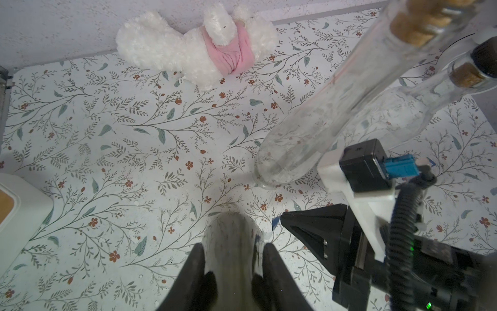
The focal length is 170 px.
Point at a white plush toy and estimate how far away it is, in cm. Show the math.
Pixel: (220, 49)
Edge pixels: (122, 57), (277, 38)
Apparent span = √((277 − 122)² + (57 − 38)²) = 156 px
True span ≈ 29.8 cm
Distance = focal length × true span ÷ apparent span = 170 × 29.8 ÷ 156 = 32.5 cm
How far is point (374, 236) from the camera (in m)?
0.144
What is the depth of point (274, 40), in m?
0.355
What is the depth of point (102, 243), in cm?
32.3
